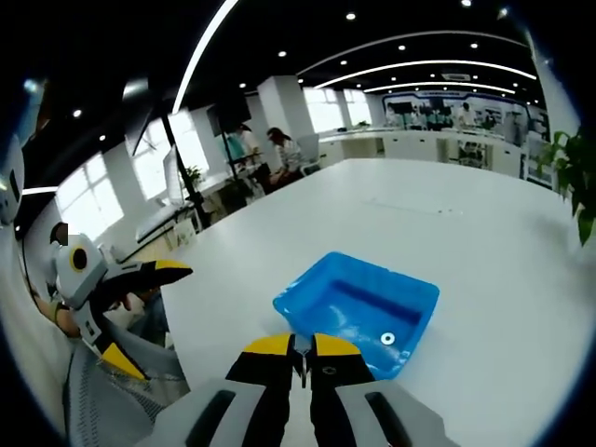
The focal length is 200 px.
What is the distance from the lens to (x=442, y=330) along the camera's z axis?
176mm

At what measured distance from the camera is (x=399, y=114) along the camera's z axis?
3.872m

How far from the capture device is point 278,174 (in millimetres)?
2228

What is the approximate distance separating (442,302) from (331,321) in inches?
6.27

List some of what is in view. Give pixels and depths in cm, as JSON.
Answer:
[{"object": "container", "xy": [359, 307], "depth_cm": 24.7}]

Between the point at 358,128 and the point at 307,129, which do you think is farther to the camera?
the point at 358,128

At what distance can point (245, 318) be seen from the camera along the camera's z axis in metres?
0.284

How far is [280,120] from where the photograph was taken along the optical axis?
135.08 inches

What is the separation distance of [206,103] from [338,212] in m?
4.468

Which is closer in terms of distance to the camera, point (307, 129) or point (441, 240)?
point (441, 240)

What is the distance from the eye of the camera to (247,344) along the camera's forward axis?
24.2 centimetres

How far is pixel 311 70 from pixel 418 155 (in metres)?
3.186

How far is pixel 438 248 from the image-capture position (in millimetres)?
296

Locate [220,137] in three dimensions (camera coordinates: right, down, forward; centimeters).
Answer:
(-78.9, -101.3, 164.7)

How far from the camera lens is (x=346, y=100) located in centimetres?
482.5

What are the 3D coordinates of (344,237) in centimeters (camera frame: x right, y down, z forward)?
(9.4, -0.5, 41.0)

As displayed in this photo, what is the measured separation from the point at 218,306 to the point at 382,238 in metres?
0.339

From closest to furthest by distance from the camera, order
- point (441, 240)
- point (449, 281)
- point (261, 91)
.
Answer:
point (449, 281) < point (441, 240) < point (261, 91)
